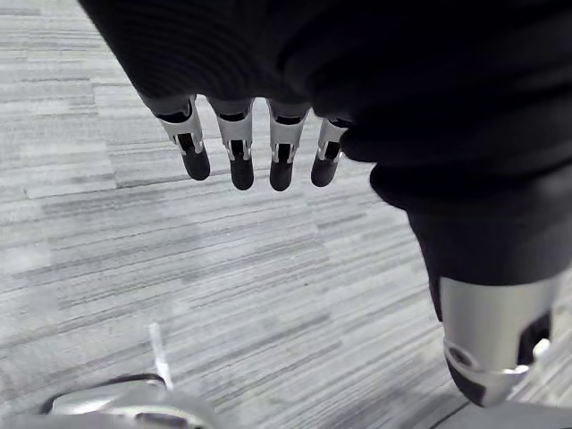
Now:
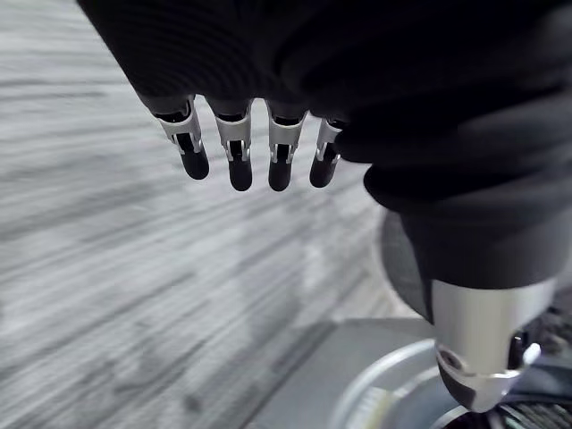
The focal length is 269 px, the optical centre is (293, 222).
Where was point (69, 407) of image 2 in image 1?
[263, 394]
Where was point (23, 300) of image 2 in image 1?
[246, 313]
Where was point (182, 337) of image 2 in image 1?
[331, 363]
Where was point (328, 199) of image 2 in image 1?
hidden
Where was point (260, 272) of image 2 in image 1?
[390, 323]
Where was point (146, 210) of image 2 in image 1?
[312, 261]
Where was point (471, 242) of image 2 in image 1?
on the gripper
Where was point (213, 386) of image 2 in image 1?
[351, 412]
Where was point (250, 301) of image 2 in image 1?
[381, 347]
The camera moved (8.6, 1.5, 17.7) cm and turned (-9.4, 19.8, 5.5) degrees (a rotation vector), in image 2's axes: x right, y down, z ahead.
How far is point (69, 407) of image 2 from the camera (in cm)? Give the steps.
Match in image 1: (263, 394)
Lens distortion: small
Without the rotation = (263, 394) rotated by (9.4, -19.8, -5.5) degrees = (184, 355)
Disparity in x = 184 − 69 = 115 px
Pixels from centre = 184 − 293 = -109 px
Depth = (focal length × move right − pixels from centre × move ahead) ÷ disparity = (269 × 8.6 − (-109) × 17.7) ÷ 115 = (2313.4 − (-1929.3)) ÷ 115 = 4242.7 ÷ 115 = 36.9 cm
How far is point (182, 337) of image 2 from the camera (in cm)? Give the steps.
Match in image 1: (331, 363)
Lens distortion: small
Without the rotation = (331, 363) rotated by (9.4, -19.8, -5.5) degrees = (248, 311)
Disparity in x = 248 − 182 = 66 px
Pixels from centre = 248 − 293 = -45 px
Depth = (focal length × move right − pixels from centre × move ahead) ÷ disparity = (269 × 8.6 − (-45) × 17.7) ÷ 66 = (2313.4 − (-796.5)) ÷ 66 = 3109.9 ÷ 66 = 47.1 cm
